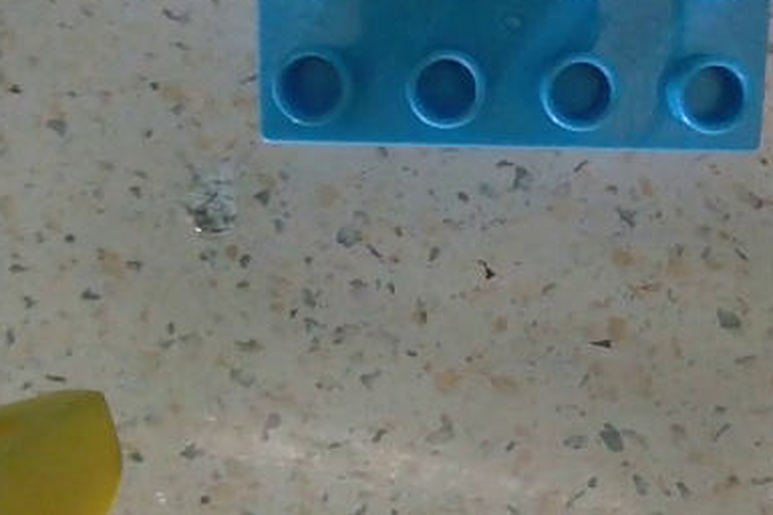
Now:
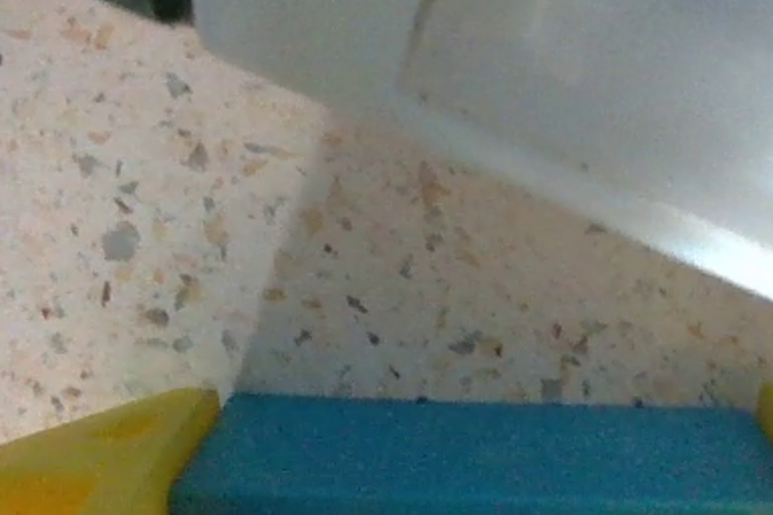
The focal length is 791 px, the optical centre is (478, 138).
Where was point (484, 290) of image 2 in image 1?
out of view
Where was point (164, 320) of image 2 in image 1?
out of view
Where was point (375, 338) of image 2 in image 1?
out of view
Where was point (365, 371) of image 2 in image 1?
out of view
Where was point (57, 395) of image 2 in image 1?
out of view
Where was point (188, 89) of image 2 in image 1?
out of view
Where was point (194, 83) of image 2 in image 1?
out of view
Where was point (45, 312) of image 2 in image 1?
out of view
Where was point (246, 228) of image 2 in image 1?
out of view
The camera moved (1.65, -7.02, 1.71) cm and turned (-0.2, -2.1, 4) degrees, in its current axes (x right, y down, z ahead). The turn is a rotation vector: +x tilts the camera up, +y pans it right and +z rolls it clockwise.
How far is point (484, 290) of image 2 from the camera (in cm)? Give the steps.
Same point in image 1: out of view, so can't triangulate
Depth ≈ 9.3 cm
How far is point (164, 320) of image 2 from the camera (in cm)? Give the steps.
Same point in image 1: out of view, so can't triangulate
Depth ≈ 9.5 cm
